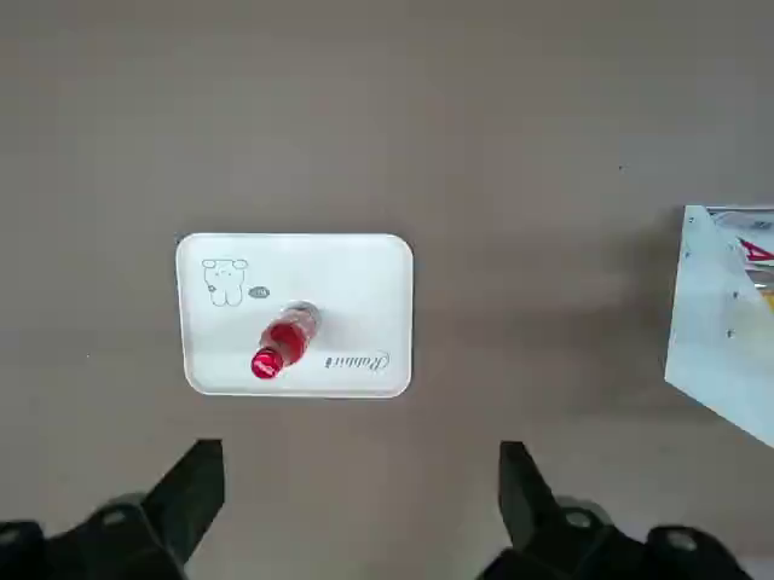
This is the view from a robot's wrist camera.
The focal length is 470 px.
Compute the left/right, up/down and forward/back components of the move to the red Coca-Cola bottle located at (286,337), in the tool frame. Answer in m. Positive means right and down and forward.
(-0.11, 0.04, 0.33)
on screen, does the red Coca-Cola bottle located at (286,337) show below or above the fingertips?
above
